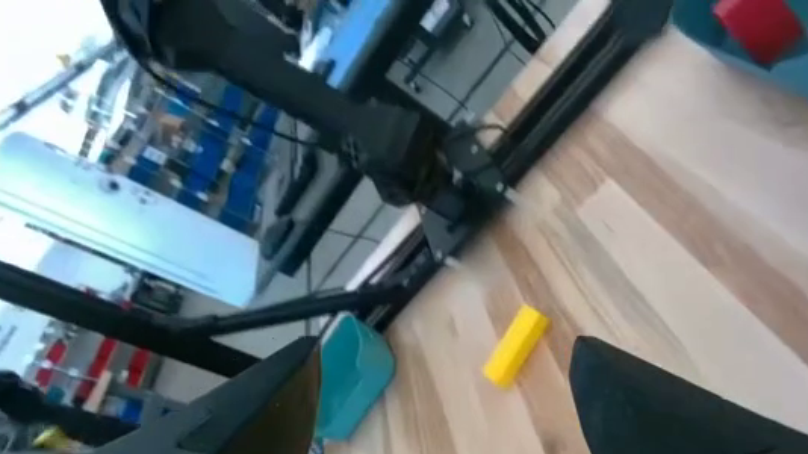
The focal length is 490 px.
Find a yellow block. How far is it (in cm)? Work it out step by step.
Pixel: (527, 327)
Opposite edges: (493, 381), (536, 312)
Apparent size = √((536 - 493)² + (381 - 312)²) = 81 px
Physical size ≈ 7.3 cm
Distance from the camera = focal length · physical size / apparent size = 490 · 7.3 / 81 = 44.2 cm
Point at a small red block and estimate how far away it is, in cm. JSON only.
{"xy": [763, 27], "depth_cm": 33.7}
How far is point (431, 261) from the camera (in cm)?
62.6
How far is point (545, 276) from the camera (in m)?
0.468
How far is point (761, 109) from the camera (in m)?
0.355
